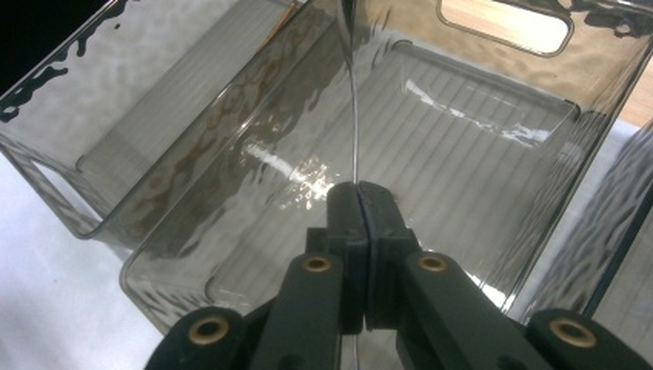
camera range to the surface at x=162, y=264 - 18cm
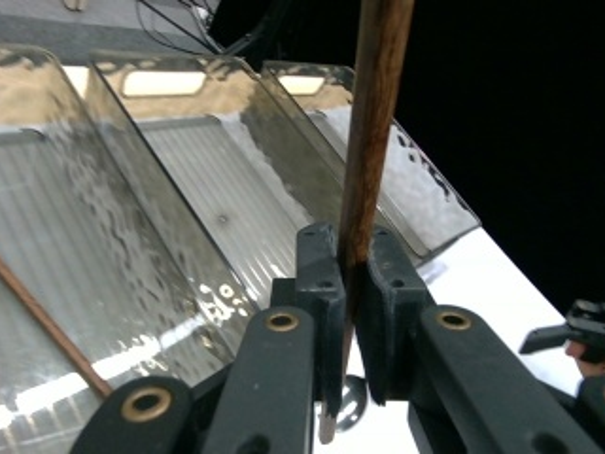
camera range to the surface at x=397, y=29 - 6cm
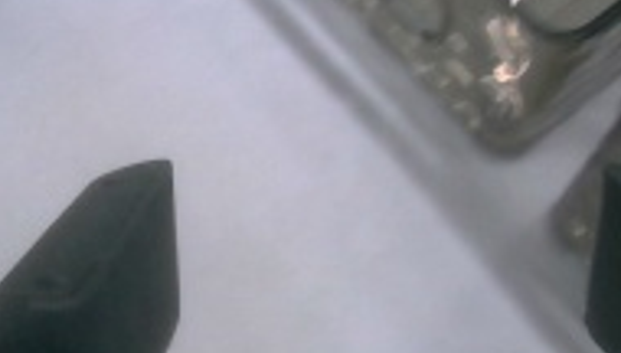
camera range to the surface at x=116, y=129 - 24cm
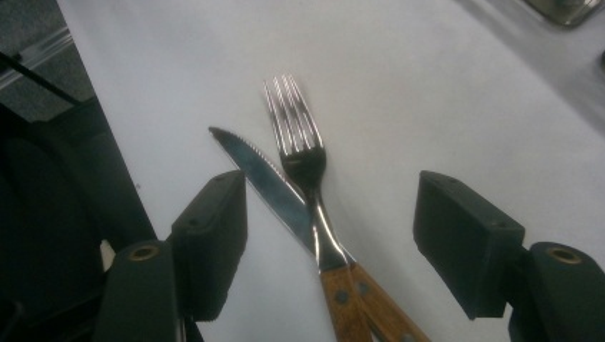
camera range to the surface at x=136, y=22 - 21cm
